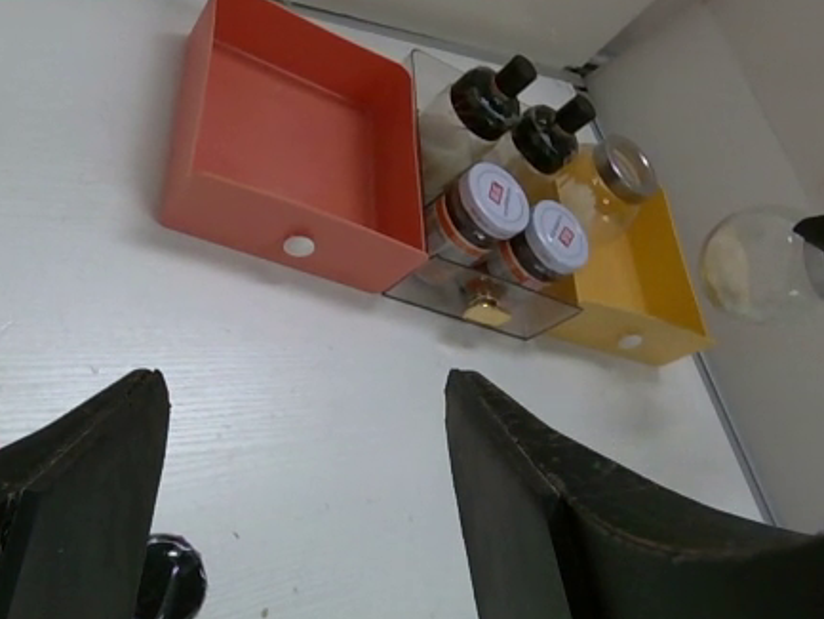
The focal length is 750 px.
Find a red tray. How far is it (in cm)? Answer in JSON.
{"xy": [294, 124], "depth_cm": 61.4}
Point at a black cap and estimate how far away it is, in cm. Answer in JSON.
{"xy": [166, 606], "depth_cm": 30.0}
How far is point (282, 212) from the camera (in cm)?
49.3
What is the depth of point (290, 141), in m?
0.604
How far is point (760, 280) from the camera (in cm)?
60.8
